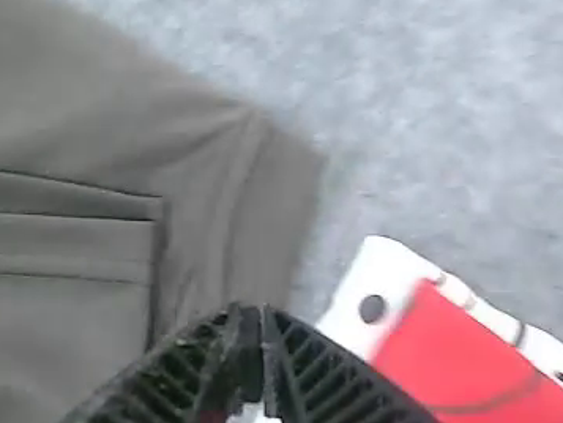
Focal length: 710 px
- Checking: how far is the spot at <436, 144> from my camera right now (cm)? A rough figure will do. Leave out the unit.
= 24
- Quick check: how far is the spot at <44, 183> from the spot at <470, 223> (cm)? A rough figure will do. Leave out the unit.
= 14
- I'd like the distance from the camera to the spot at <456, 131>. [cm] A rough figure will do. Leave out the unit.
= 24
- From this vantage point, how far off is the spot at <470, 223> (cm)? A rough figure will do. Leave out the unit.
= 24
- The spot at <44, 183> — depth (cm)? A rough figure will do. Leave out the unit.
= 21
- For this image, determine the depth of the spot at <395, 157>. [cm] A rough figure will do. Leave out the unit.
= 24
